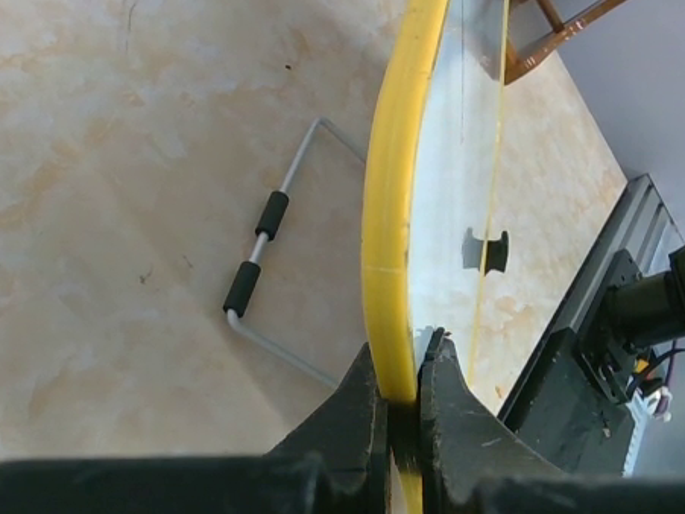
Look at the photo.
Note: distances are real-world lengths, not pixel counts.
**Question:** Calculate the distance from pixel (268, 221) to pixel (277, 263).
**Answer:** ~22 millimeters.

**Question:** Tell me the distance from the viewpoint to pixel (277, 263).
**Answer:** ~310 millimeters.

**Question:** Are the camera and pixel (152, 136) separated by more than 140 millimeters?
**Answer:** Yes.

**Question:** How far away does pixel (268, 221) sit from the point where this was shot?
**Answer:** ~310 millimeters.

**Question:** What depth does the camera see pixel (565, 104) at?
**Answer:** ~657 millimeters.

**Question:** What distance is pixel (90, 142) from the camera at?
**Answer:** ~267 millimeters.

